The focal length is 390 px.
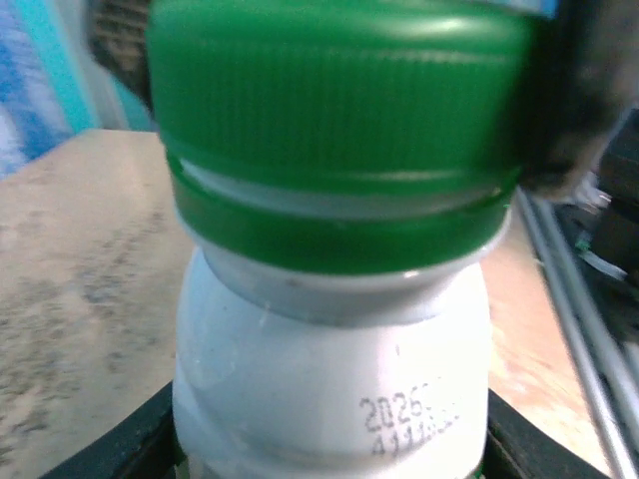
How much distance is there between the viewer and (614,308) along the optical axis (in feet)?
1.10

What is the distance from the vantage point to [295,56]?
4.6 centimetres

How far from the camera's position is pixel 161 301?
35.8cm

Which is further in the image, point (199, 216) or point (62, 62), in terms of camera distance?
point (62, 62)

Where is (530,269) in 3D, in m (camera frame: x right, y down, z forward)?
(0.206, 0.029, 0.381)

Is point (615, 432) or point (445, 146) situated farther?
point (615, 432)

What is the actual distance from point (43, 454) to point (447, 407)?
300 mm

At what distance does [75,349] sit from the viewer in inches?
12.49

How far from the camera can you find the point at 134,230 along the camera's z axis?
1.474 feet

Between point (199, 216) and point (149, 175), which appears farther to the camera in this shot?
point (149, 175)

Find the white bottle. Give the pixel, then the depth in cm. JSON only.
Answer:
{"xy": [329, 379], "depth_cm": 5.7}

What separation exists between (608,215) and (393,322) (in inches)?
14.99

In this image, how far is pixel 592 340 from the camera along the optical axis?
1.038 feet

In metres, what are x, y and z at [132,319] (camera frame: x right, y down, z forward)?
(-0.166, 0.070, 0.341)

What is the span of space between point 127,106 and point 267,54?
81.9cm

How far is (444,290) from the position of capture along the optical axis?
0.06 metres

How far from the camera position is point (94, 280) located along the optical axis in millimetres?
382

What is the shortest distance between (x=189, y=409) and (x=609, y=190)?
14.80 inches
